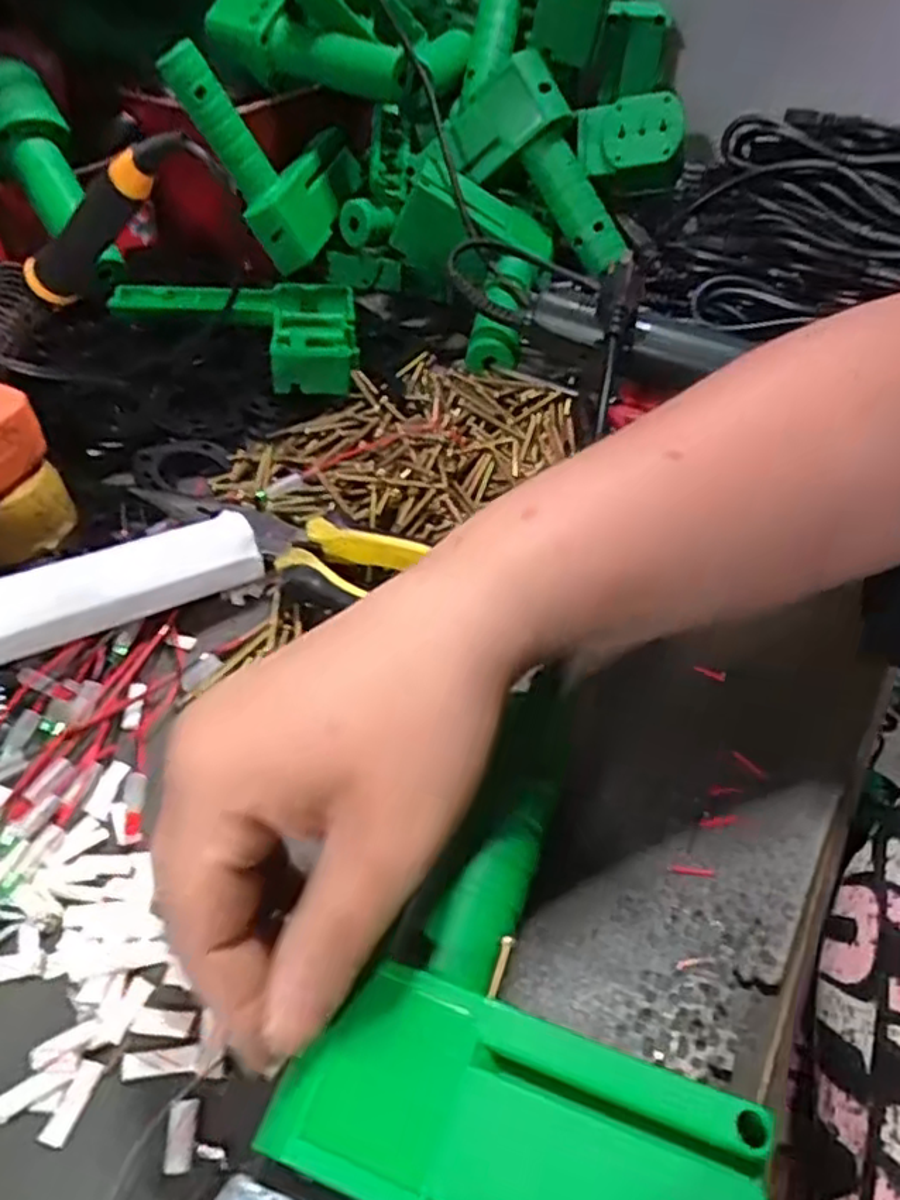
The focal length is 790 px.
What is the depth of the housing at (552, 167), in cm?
57.4
